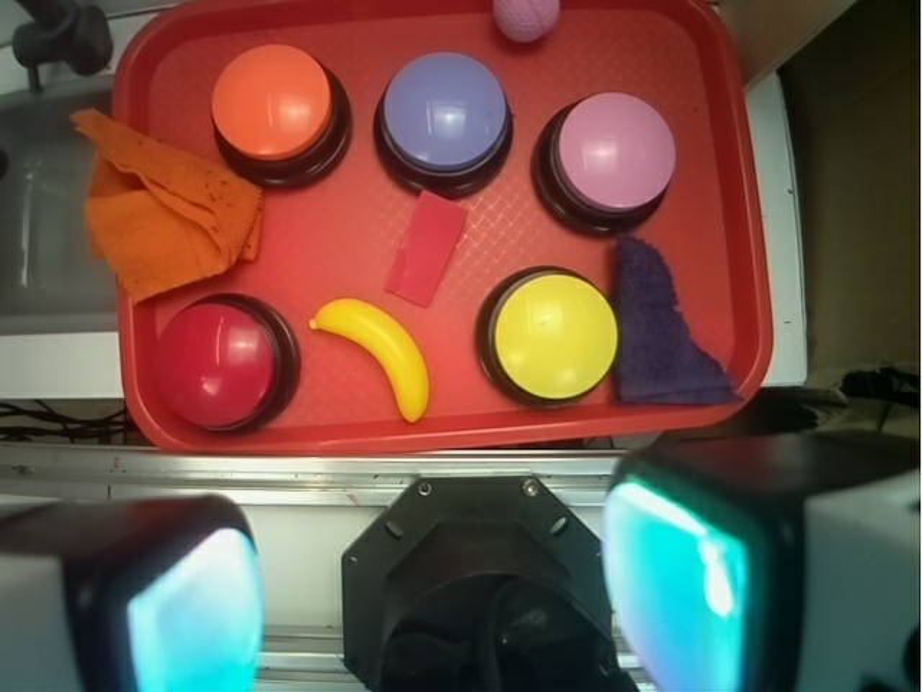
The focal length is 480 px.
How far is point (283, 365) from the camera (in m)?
0.281
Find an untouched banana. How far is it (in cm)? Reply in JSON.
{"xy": [379, 352], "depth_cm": 27.9}
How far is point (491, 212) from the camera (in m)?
0.301
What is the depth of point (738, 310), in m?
0.305
